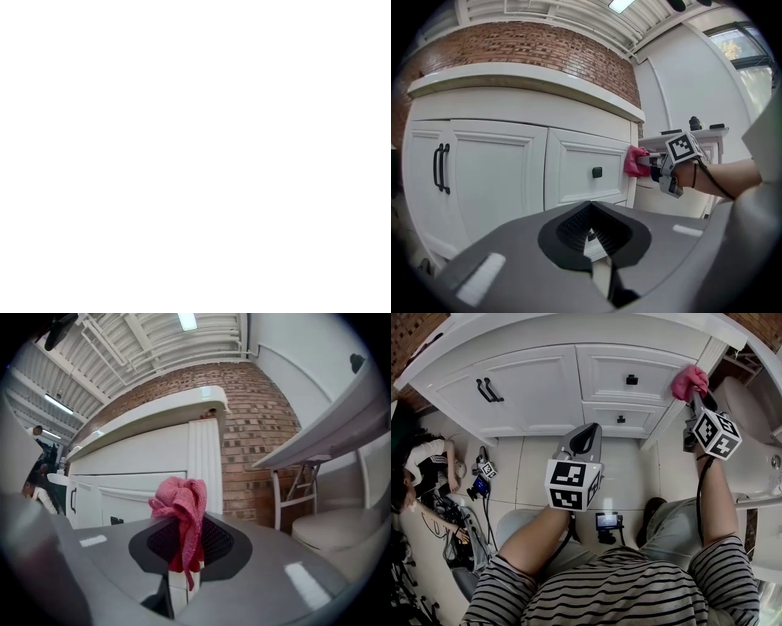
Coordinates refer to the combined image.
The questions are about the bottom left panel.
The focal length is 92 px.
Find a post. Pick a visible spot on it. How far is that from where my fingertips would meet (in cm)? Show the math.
Where the fingertips would meet: pixel (188, 511), depth ≈ 10.7 cm
Post: pixel (204, 465), depth ≈ 13.6 cm
Forward = object depth - fingertip depth = 13.6 - 10.7 = 2.9 cm
Right of the fingertips ≈ 2.2 cm
Down from the fingertips ≈ -5.6 cm
Straight-line distance = sqrt(forward^2 + right^2 + down^2) = sqrt(2.9^2 + 2.2^2 + (-5.6)^2) = 6.7 cm
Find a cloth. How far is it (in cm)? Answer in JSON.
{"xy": [181, 505], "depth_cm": 8.6}
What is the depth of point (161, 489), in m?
0.098
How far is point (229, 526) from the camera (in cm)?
6.7
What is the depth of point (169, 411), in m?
0.143
